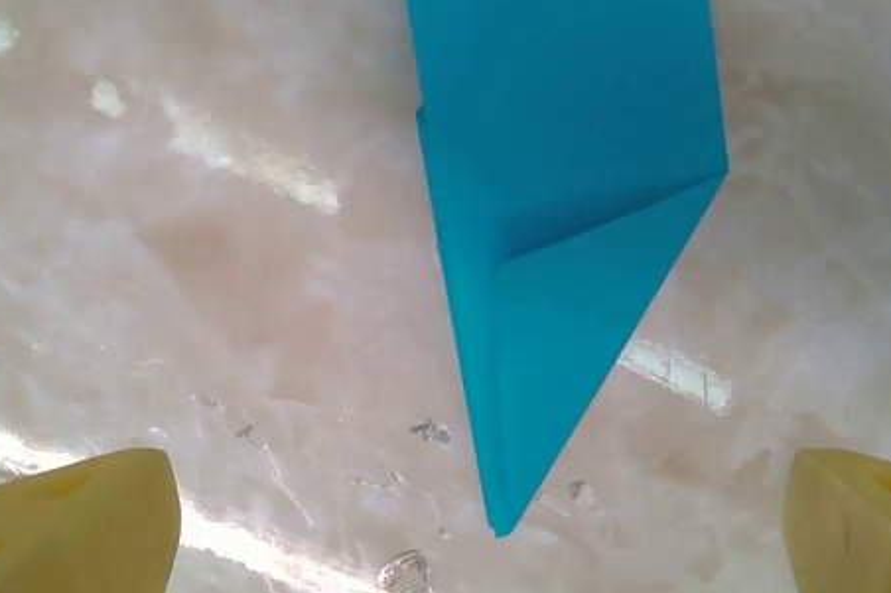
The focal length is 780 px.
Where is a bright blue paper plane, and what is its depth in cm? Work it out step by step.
Location: (572, 117)
Edges: (434, 208), (725, 172)
Span in pixels = sqrt((725 - 434)**2 + (208 - 172)**2) = 293 px
Physical span ~ 9.3 cm
Depth = focal length * physical span / span in pixels = 780 * 9.3 / 293 = 24.8 cm
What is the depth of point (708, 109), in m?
0.245
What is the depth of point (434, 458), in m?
0.233
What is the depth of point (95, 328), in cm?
22.2
